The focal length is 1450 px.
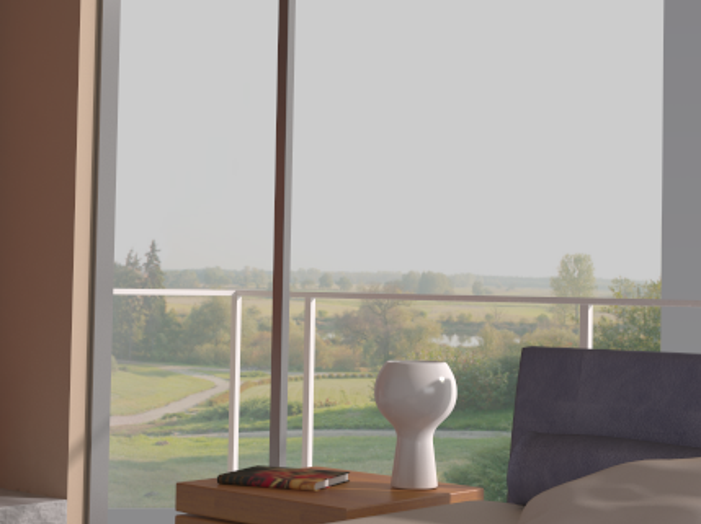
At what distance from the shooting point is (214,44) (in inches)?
891

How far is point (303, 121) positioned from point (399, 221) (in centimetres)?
220

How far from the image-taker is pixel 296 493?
379 centimetres

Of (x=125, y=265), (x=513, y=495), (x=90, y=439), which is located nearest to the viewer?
(x=513, y=495)

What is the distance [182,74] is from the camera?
74.0 ft

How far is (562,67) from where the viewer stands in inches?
924

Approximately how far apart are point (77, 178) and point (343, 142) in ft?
57.1

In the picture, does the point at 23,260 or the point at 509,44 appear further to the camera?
the point at 509,44

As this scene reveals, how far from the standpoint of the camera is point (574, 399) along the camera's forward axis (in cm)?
368

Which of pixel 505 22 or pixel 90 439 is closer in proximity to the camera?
pixel 90 439

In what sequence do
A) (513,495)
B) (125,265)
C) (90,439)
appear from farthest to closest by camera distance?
(125,265) → (90,439) → (513,495)

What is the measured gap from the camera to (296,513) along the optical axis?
3.66 m

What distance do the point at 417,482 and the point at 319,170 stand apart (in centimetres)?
1909

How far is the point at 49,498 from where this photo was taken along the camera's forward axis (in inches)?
221

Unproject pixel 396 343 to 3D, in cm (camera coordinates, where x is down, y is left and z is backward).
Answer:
(129, -73, -2300)

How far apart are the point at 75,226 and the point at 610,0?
63.0 feet

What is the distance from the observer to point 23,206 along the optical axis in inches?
230

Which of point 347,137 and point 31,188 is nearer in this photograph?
point 31,188

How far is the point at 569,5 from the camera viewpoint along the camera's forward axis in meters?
23.5

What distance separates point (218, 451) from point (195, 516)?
18813mm

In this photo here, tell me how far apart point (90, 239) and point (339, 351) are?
17.3 m

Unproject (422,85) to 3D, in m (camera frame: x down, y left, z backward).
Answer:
(-2.83, -1.15, -23.13)

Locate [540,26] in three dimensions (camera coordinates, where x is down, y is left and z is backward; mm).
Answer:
(-3824, -3079, -23429)
